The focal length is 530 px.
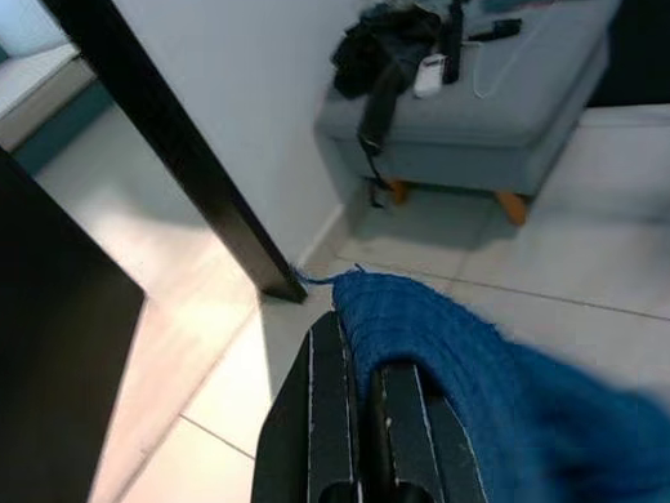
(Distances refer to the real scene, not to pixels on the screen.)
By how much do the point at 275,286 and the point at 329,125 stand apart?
1.272 feet

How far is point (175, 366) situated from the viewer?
3.998 feet

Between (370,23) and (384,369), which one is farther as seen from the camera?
(370,23)

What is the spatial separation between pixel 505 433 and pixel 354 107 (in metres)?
1.07

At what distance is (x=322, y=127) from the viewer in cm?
117.5

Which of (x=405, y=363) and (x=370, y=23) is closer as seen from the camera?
(x=405, y=363)

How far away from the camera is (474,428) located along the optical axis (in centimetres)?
9.3

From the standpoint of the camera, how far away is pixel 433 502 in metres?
0.07

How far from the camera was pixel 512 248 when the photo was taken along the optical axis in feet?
3.60

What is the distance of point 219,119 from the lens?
3.252ft

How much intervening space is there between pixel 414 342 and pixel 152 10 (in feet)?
3.10

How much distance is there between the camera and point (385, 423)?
72mm

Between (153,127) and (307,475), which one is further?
(153,127)

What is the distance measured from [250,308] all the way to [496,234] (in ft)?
1.95

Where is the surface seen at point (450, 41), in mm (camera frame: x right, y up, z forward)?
(230, 421, 1063)

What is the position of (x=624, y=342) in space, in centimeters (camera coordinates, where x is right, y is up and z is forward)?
(48.9, -15.4, 89.9)

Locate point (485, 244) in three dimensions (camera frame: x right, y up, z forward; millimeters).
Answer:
(320, 15, 1133)

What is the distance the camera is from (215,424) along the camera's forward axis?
1.07 meters

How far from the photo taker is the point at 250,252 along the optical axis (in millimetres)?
1155

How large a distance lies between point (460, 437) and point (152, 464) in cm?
113.6

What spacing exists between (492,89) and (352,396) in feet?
3.15
